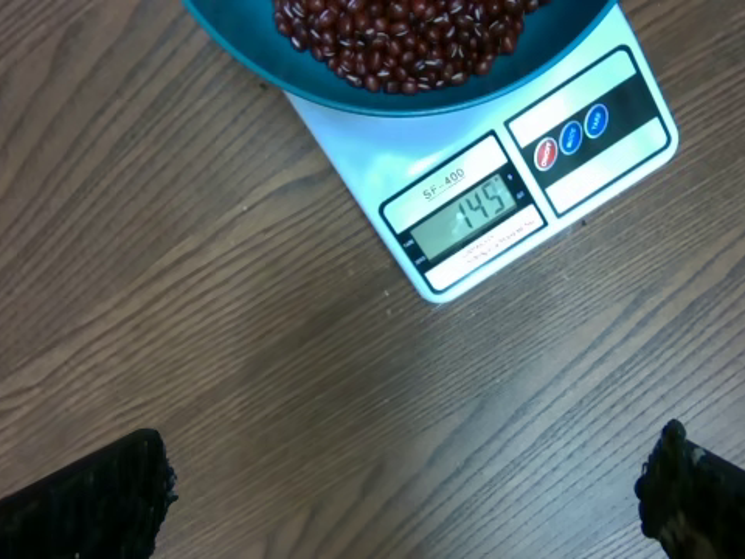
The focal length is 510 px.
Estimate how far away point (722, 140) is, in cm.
26.7
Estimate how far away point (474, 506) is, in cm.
30.1
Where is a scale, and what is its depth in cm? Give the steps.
Pixel: (474, 179)
Endpoints: (360, 204), (633, 31)
Apparent size = √((633 - 360)² + (204 - 31)²) = 323 px
Physical size ≈ 15.3 cm
Depth = focal length · physical size / apparent size = 510 · 15.3 / 323 = 24.2 cm
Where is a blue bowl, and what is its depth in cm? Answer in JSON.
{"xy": [225, 22], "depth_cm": 17.3}
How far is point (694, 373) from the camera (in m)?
0.288
